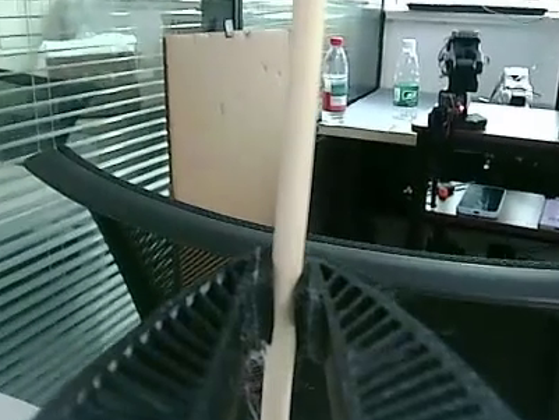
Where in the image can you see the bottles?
(336,80)

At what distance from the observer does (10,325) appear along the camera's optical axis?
0.94 metres

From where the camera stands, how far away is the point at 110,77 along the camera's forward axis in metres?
1.03

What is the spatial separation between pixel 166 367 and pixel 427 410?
0.04 m

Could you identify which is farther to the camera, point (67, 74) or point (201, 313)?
point (67, 74)

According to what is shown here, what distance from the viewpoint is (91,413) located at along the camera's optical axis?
8.8 cm

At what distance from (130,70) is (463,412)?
3.440 ft

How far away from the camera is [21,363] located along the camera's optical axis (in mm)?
955

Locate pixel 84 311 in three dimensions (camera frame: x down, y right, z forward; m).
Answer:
(0.162, -0.313, 1.044)

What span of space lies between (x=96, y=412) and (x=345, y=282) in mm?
50

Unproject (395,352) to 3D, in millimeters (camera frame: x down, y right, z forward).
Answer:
(22, 18, 100)

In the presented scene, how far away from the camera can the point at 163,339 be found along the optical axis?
104 millimetres

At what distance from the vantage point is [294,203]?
0.413 ft

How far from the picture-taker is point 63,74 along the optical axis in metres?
0.96

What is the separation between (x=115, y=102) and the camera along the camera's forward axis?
3.438ft

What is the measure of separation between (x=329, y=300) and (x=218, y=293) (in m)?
0.02

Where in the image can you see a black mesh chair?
[445,276]
